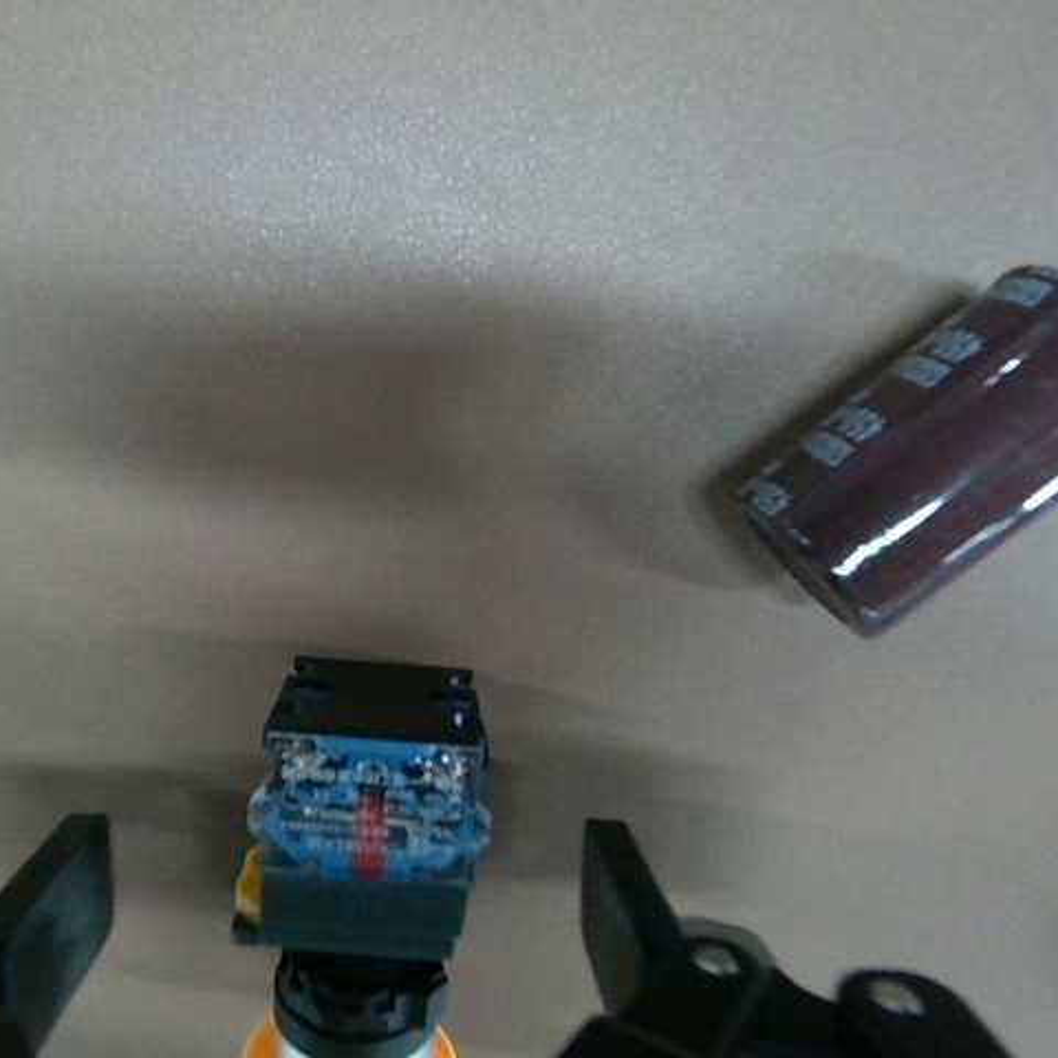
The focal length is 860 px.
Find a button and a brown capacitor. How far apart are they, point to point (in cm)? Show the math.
Button: pixel (362, 803), depth ≈ 12.9 cm
Brown capacitor: pixel (935, 450), depth ≈ 11.6 cm
Difference across the image ≈ 9.5 cm
Depth difference = 12.9 - 11.6 = 1.3 cm
Total distance = √(difference across the image² + depth difference²) = √(9.5² + 1.3²) = 9.6 cm
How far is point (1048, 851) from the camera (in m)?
0.160
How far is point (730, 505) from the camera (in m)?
0.143
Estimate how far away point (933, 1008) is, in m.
0.095
